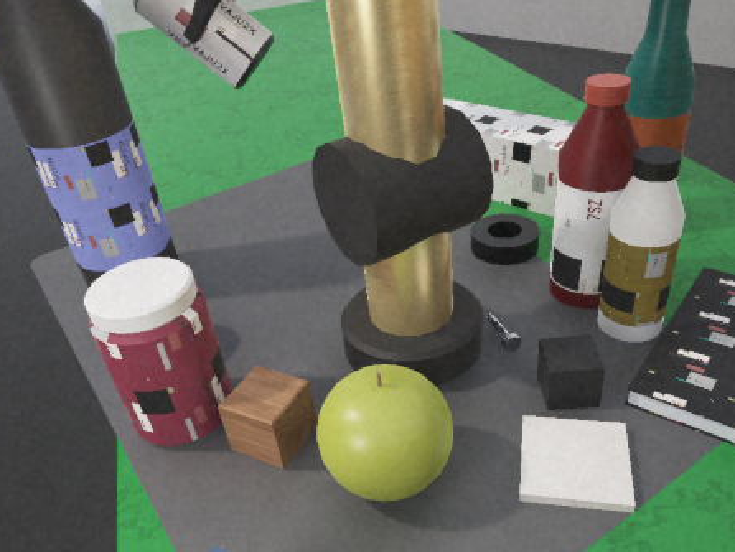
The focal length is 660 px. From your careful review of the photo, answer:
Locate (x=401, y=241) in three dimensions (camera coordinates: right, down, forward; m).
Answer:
(0.022, -0.022, 0.420)

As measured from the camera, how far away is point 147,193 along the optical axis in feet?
1.94

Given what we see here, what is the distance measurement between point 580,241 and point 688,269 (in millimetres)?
133

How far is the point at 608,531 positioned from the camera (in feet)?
1.21

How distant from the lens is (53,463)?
1400 mm

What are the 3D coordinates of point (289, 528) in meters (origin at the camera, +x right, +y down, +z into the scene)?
(-0.048, 0.153, 0.394)

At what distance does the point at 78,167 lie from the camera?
0.54 meters

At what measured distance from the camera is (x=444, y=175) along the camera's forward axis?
415 millimetres

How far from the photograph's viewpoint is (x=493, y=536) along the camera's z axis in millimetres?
375

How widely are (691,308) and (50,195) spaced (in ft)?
1.74

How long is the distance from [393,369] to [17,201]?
2.58 meters

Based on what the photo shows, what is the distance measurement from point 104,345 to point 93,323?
0.066 feet

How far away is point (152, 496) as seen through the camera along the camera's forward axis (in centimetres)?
42.5

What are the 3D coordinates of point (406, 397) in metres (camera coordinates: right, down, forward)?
(0.022, 0.070, 0.373)

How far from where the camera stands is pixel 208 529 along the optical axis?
0.40 m

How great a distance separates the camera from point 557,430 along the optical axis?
428mm
